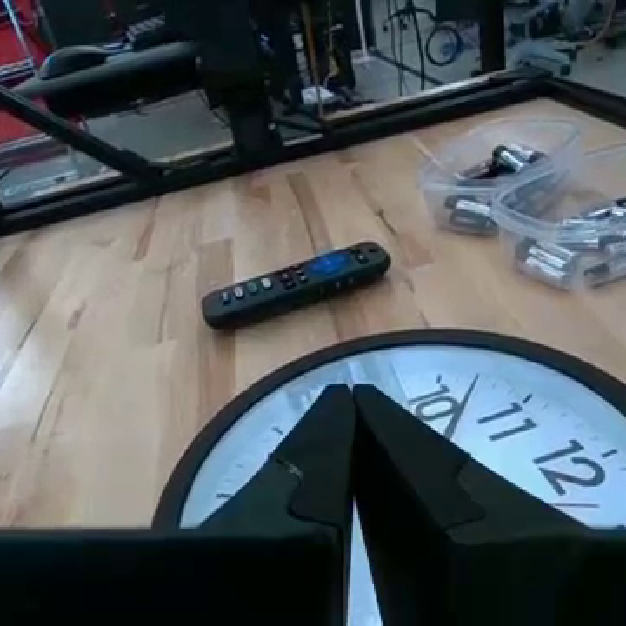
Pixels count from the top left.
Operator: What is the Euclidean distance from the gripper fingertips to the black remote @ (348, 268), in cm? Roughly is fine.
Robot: 30 cm, roughly.
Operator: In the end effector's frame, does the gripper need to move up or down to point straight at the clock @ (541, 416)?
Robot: In the gripper's frame, the vertical direction toward the clock @ (541, 416) is down.
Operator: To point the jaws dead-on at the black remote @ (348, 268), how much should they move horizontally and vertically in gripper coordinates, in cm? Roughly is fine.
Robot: Move 2 cm to the right and 6 cm down.
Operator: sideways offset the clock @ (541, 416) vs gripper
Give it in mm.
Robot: That's 85 mm to the right.
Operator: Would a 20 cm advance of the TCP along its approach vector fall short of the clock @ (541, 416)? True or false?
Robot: false
